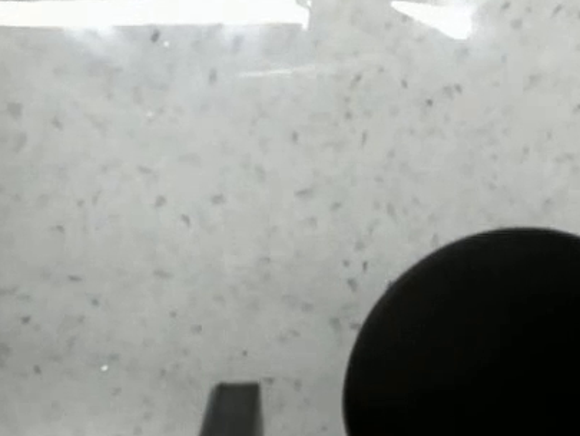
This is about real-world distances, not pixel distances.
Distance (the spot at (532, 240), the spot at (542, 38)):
7.4 centimeters
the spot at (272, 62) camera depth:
22.5 centimeters
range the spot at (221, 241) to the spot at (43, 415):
5.7 centimeters
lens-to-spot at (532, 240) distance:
16.8 centimeters
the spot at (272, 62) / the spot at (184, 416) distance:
8.3 centimeters
